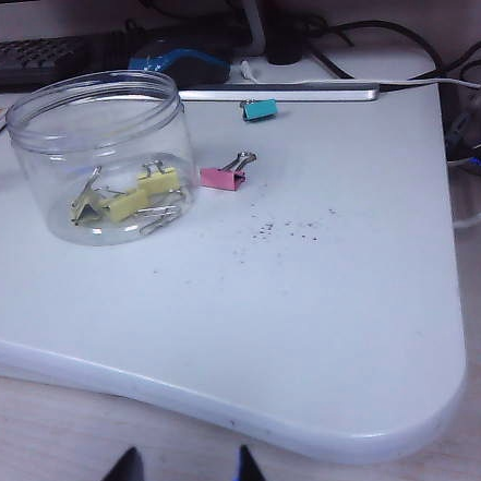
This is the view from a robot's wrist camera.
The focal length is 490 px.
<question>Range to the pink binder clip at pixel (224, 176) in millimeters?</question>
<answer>319 millimeters</answer>
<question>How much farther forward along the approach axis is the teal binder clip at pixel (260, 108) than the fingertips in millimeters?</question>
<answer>342 millimeters</answer>
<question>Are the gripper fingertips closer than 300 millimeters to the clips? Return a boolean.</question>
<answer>True</answer>
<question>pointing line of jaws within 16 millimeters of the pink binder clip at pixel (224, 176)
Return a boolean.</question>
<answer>False</answer>
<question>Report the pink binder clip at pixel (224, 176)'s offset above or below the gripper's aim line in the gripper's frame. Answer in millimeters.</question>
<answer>Down by 39 millimeters</answer>
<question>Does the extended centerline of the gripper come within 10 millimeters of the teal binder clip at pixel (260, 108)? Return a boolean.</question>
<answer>False</answer>
